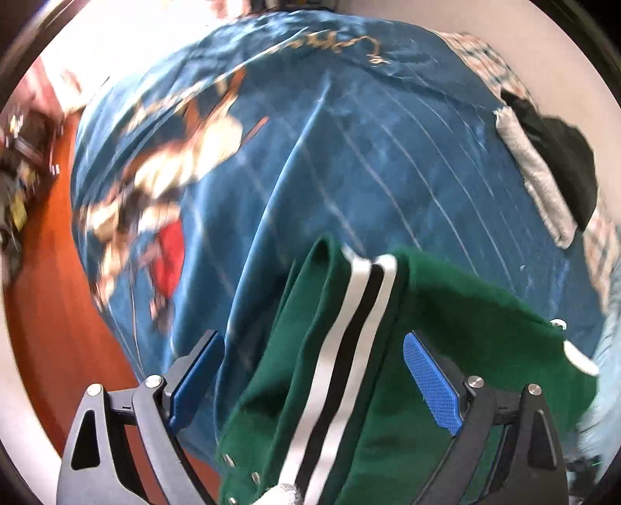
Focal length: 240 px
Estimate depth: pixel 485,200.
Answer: 10.4 inches.
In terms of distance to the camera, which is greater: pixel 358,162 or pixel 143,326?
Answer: Pixel 358,162.
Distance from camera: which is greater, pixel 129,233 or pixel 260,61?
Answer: Pixel 260,61.
